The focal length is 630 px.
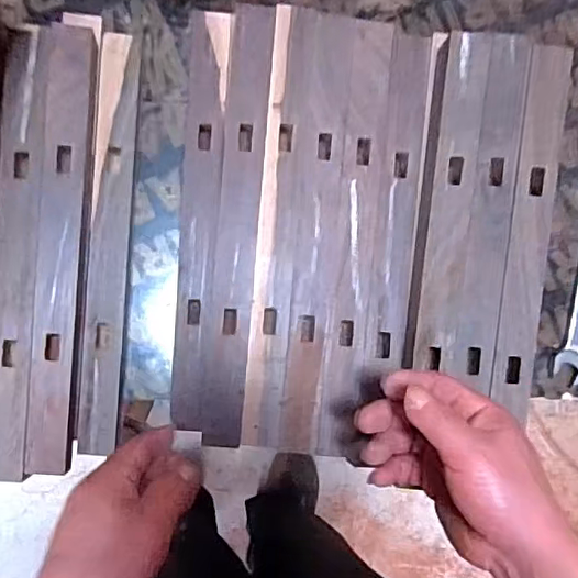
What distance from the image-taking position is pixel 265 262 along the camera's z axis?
1.595 feet

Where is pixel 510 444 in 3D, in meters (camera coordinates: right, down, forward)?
(0.128, 0.091, 0.362)

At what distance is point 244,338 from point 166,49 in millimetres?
252

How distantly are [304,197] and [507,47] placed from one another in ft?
0.566

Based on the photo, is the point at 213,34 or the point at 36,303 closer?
the point at 36,303

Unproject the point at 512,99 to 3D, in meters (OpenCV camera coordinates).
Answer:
(0.158, -0.129, 0.488)

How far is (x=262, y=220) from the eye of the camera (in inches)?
19.27

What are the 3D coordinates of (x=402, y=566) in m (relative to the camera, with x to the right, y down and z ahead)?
(0.234, 0.573, 1.238)

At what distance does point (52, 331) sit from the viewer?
46.5 centimetres

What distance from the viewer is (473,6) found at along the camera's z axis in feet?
1.923

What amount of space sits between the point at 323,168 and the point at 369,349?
14.1cm

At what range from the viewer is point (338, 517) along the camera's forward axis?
48.39 inches

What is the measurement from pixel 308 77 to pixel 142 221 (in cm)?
17.0

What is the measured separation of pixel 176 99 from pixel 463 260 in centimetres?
26.9

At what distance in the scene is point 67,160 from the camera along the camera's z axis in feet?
1.575

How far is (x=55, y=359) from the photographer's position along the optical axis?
18.28 inches

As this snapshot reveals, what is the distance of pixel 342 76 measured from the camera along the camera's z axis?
0.508m

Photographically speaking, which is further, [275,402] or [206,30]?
[206,30]

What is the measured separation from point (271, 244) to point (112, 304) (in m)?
0.137

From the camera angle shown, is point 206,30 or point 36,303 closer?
point 36,303

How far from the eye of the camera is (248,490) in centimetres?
122.9
